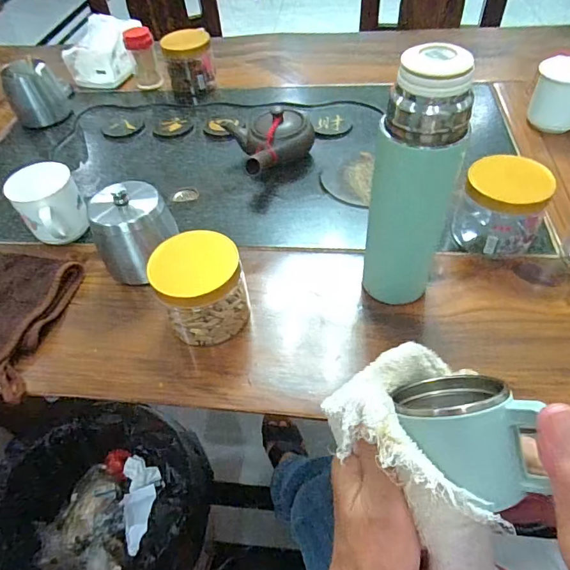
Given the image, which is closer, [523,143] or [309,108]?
[523,143]

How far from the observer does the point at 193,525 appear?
2.273ft

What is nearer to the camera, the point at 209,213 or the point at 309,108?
the point at 209,213

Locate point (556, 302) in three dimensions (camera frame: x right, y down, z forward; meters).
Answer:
(0.270, 0.017, 0.436)

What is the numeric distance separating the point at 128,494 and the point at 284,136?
0.664 m

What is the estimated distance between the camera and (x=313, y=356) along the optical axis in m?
0.416

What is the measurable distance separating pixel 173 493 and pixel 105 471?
0.858 feet

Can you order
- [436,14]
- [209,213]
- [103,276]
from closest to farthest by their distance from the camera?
[103,276], [209,213], [436,14]

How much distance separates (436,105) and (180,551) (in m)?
0.682

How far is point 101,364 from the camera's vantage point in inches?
16.75

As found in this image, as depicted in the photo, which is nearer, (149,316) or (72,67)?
(149,316)

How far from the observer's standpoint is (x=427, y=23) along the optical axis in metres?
1.288

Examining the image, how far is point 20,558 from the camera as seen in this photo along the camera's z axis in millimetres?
675

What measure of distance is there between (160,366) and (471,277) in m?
0.331

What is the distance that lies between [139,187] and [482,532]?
1.346 ft

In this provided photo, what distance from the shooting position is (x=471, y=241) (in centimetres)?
54.1

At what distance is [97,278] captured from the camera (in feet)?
1.676

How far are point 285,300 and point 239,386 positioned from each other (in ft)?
0.358

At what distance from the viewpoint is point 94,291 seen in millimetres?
499

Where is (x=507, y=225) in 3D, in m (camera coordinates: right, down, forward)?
(0.229, -0.061, 0.450)

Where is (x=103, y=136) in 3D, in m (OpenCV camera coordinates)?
(-0.296, -0.242, 0.715)

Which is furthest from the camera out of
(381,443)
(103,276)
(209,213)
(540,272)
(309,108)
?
(309,108)

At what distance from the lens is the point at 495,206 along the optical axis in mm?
445
